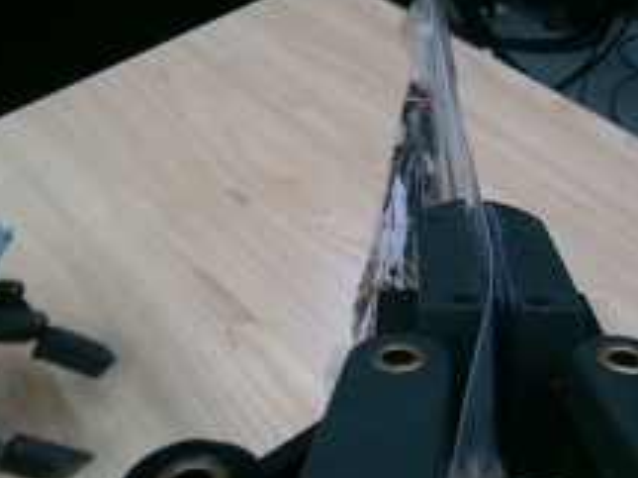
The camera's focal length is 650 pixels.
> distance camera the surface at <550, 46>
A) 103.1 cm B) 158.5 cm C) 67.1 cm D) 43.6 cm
B) 158.5 cm
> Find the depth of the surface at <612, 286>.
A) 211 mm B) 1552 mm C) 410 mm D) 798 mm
C) 410 mm
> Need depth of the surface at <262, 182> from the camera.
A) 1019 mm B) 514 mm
B) 514 mm
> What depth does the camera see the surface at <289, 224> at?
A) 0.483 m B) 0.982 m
A) 0.483 m
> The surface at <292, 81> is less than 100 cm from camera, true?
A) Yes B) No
A) Yes
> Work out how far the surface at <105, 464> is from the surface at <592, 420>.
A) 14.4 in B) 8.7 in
A) 14.4 in
